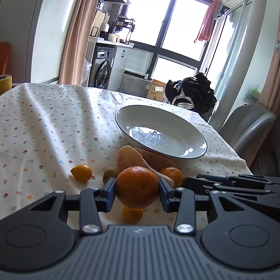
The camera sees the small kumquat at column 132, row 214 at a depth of 0.18 meters.
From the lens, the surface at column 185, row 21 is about 2.11 meters away.
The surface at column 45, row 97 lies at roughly 0.40 meters from the camera.
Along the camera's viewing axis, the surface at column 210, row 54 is 2.05 meters out.
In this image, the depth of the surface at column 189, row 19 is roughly 2.08 meters.
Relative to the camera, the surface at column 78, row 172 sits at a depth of 0.20 meters.
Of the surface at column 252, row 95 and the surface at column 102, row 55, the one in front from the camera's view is the surface at column 252, row 95.
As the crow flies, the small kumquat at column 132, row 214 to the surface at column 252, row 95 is 1.49 meters.
